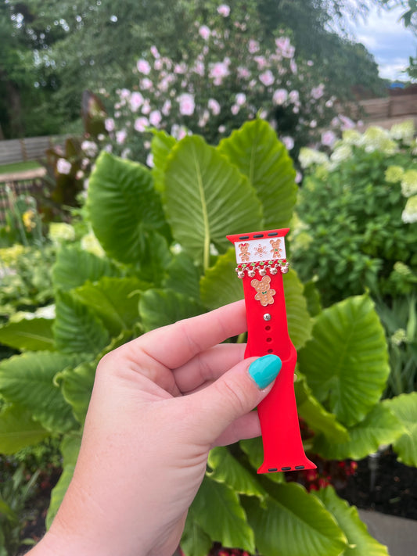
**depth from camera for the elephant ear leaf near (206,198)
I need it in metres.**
1.67

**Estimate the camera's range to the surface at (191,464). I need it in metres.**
1.10

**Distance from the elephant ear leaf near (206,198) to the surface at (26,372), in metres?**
0.81

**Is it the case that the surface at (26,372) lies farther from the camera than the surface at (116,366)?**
yep

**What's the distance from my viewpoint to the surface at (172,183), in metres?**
1.71

